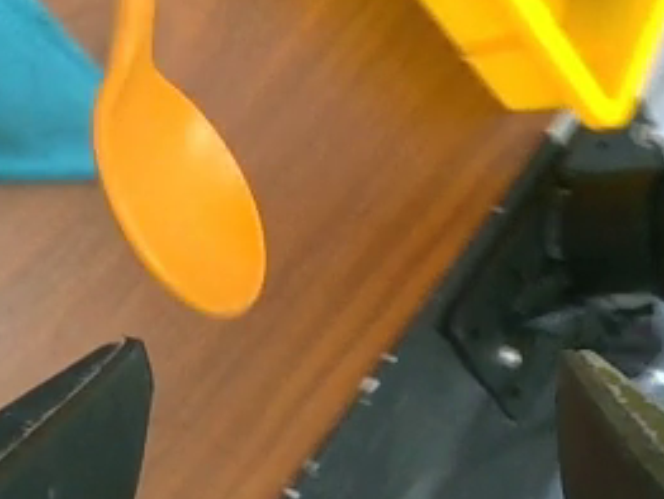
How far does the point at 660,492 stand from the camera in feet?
0.30

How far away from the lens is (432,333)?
0.45 m

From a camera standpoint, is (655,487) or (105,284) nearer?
(655,487)

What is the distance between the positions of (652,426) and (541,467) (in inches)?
15.40

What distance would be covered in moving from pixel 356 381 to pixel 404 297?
0.149ft

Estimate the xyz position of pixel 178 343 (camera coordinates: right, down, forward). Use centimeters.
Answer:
(-5.5, 3.4, 36.4)

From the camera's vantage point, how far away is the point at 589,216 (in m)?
0.47

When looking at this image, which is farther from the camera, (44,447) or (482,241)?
(482,241)

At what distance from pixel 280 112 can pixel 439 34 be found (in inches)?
4.12

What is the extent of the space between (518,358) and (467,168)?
9.4 centimetres

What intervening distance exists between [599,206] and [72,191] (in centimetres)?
25.0

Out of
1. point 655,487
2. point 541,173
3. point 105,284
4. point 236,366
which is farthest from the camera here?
point 541,173

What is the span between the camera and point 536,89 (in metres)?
0.45

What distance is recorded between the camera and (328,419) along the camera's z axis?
0.41 m

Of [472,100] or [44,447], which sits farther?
[472,100]

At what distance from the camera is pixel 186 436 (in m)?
0.36

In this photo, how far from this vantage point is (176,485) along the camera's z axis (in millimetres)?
362

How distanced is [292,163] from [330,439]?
0.371 feet

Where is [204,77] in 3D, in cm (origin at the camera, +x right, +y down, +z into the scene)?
(-4.8, -6.5, 37.5)

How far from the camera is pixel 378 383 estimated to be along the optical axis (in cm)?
42.4

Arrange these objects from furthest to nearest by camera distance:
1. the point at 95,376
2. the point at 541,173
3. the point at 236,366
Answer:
the point at 541,173, the point at 236,366, the point at 95,376

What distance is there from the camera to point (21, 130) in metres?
0.32

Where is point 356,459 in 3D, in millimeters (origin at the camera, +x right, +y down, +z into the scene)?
(10, 87, 413)
